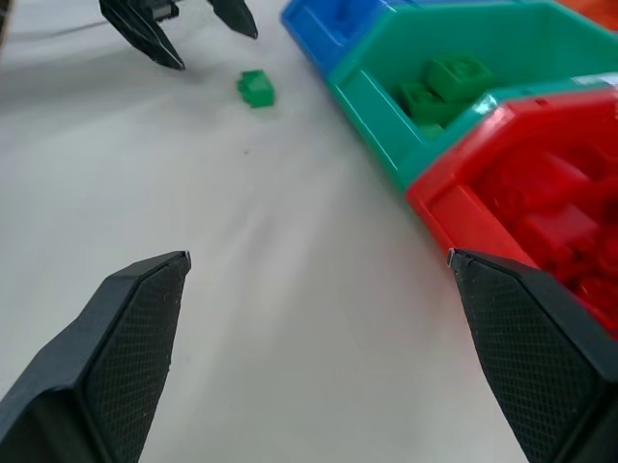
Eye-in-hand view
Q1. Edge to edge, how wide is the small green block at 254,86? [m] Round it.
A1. 0.03 metres

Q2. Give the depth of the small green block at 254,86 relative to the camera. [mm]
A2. 296 millimetres

